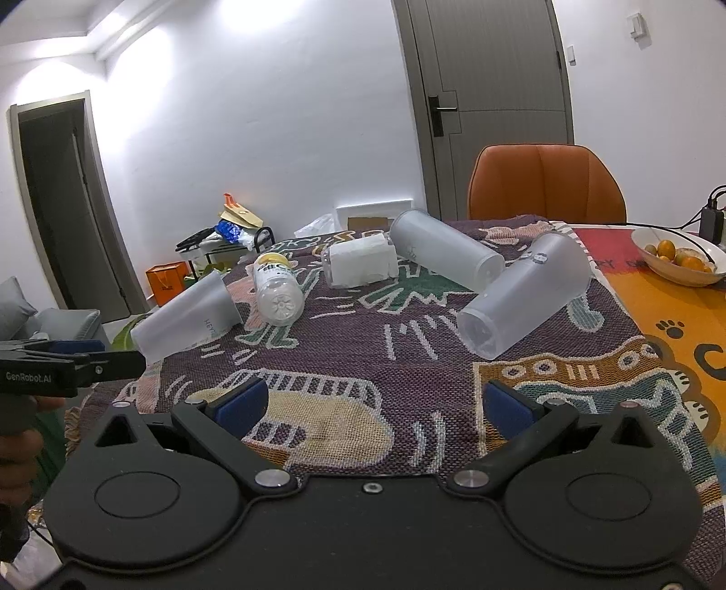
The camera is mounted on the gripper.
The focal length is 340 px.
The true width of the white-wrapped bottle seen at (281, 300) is 5.6 centimeters.
